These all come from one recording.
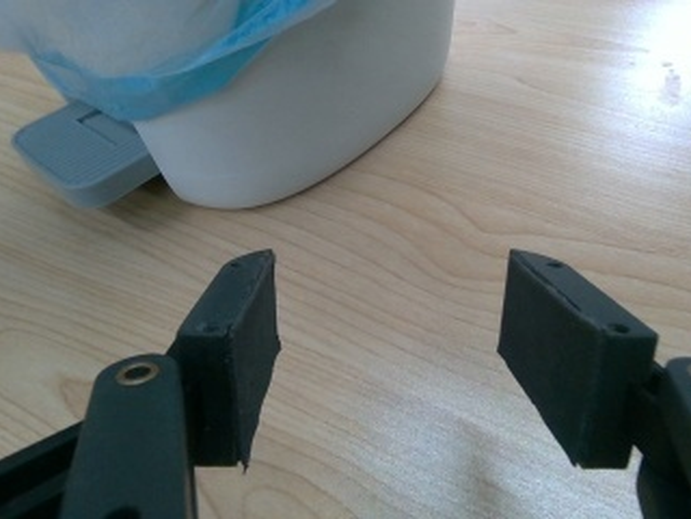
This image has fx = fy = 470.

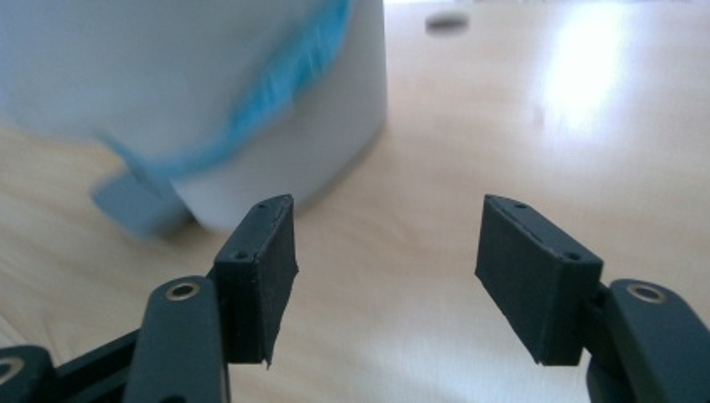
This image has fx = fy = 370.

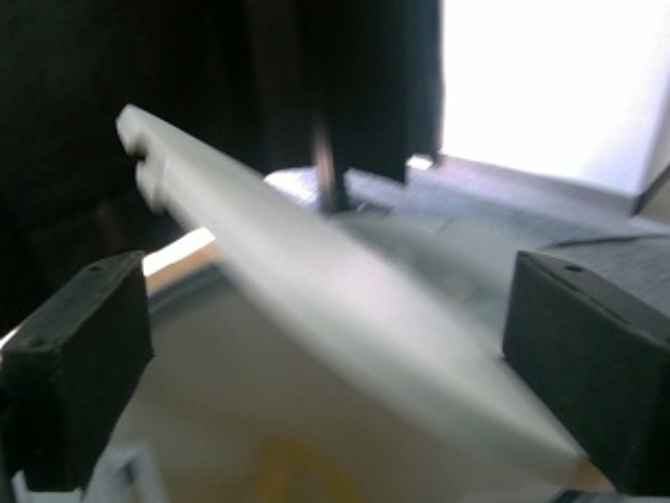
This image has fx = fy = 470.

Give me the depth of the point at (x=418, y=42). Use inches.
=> 58.4 inches
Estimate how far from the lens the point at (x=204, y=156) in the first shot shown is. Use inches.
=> 6.7 inches
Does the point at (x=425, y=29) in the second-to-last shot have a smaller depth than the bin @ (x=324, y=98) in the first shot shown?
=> no
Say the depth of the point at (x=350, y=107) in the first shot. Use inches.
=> 7.3 inches
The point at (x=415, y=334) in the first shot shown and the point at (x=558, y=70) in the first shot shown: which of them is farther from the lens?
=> the point at (x=558, y=70) in the first shot shown
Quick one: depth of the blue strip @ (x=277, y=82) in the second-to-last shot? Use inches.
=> 6.2 inches
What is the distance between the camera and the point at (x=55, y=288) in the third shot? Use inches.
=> 49.2 inches
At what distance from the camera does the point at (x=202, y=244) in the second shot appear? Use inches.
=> 8.8 inches
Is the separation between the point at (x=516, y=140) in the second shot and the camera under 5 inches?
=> no
